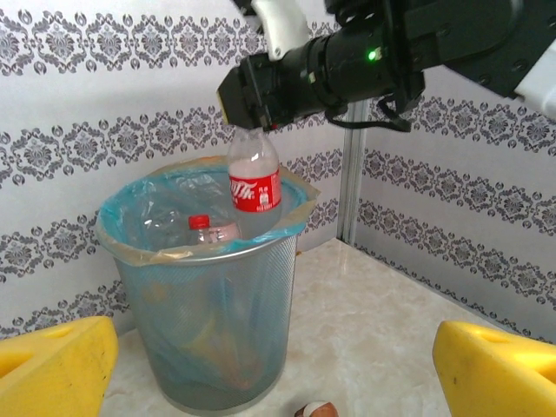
> Depth estimate for the spot at pixel (241, 111), please. In cm, please. A rough figure will do. Leave out the unit.
33
> What is the depth value of the spot at pixel (224, 253)? In cm, please. A rough figure will do. Leave out the unit.
34
> Does the spot at pixel (17, 234) lie farther from the camera than the spot at pixel (437, 295)?
Nope.
> Tell me the distance from the viewpoint to the spot at pixel (107, 95). In cm, please. A rough figure will do. Leave out the unit.
48
> Estimate the true distance between the spot at pixel (224, 253) and the spot at pixel (107, 95). In cm, please. A rough figure will do. Leave out the unit.
31
> How much distance separates the camera from the spot at pixel (109, 37)? In cm, please. A rough figure will do. Leave out the unit.
46
